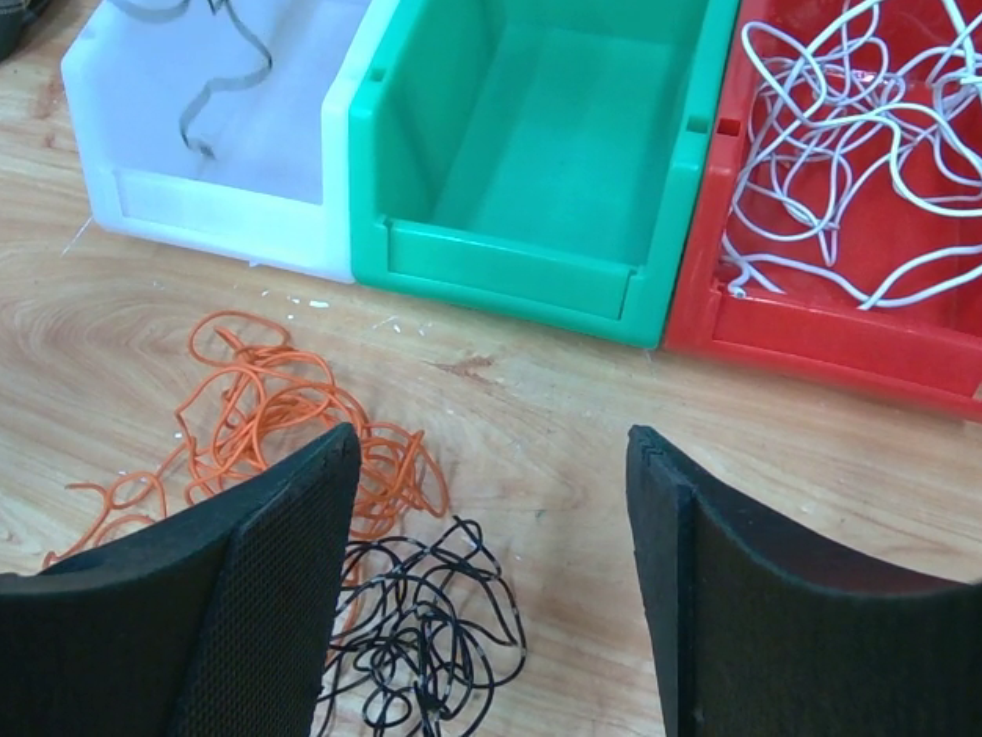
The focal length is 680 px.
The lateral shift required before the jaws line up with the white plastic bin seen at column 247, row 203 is 10.3 centimeters left.
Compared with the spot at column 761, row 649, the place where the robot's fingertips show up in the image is higher.
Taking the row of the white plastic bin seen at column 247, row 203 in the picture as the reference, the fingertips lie below it.
